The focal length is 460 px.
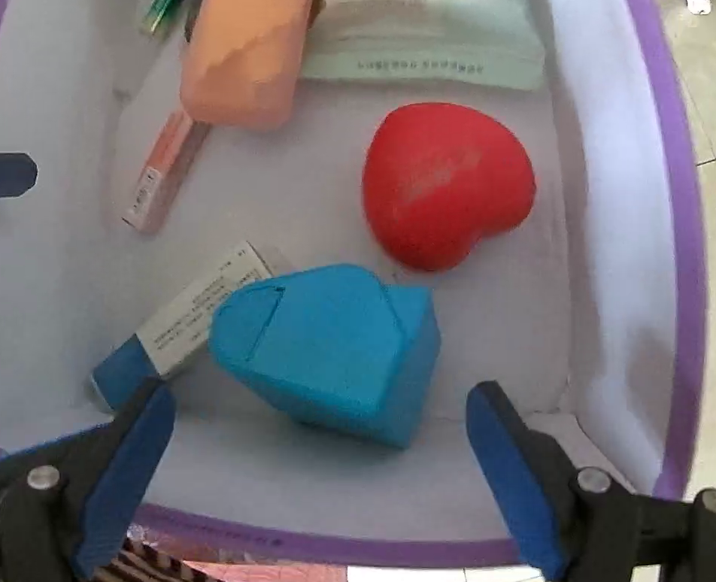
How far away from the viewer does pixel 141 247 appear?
226mm

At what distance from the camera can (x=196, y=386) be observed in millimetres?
223

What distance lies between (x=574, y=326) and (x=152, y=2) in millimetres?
294

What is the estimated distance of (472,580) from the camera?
892mm

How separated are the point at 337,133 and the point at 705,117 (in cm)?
96.4

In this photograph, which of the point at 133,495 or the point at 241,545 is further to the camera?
the point at 241,545

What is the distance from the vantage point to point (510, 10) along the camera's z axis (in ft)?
0.557

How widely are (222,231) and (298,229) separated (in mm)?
39

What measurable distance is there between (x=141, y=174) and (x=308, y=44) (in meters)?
0.112

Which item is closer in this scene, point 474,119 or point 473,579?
point 474,119

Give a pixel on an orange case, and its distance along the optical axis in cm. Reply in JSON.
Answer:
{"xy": [258, 1], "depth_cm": 16.6}

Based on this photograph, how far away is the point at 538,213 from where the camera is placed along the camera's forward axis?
0.194 metres

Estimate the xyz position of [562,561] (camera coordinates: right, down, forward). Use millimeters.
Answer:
(35, 45, 62)

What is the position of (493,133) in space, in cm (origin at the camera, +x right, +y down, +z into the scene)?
(5.3, -6.0, 16.7)

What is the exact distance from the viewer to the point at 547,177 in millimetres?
192

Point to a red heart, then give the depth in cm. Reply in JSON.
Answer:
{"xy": [446, 196], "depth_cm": 16.4}

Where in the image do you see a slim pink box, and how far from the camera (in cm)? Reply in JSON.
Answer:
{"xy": [164, 170], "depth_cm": 22.1}

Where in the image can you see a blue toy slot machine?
[326,350]

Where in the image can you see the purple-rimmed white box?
(683,151)

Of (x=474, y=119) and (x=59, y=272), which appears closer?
(x=474, y=119)

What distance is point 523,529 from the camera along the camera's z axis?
0.079m

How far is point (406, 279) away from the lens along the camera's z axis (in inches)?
8.13
